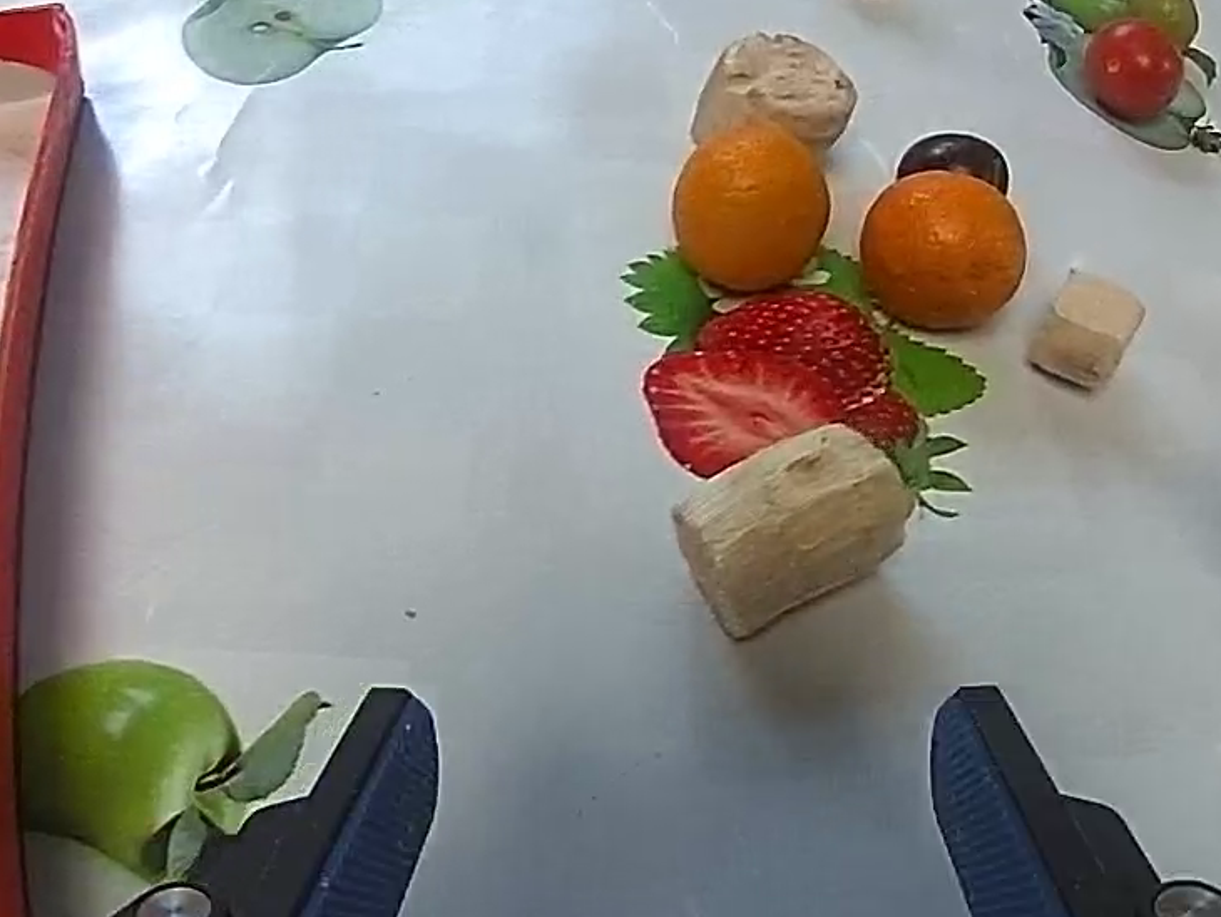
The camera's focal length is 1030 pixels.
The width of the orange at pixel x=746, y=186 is 3.3 cm.
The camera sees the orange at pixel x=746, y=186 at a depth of 20.7 cm.
